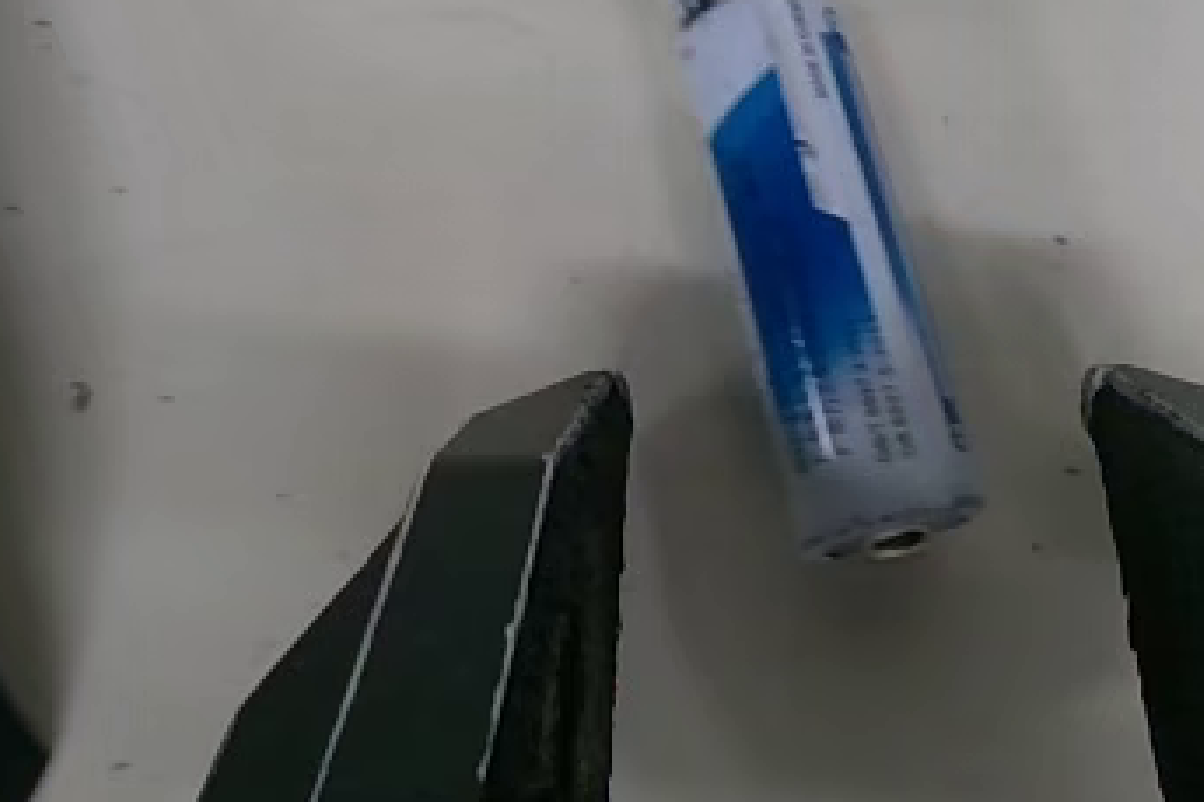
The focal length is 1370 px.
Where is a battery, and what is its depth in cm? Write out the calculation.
Location: (859, 393)
Edges: (741, 262), (897, 224)
Apparent size = sqrt((897 - 741)^2 + (262 - 224)^2) = 161 px
True size ≈ 1.2 cm
Depth = focal length * true size / apparent size = 1370 * 1.2 / 161 = 10.2 cm
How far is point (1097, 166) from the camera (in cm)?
11.4
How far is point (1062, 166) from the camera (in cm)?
11.3
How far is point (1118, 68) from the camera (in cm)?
11.7
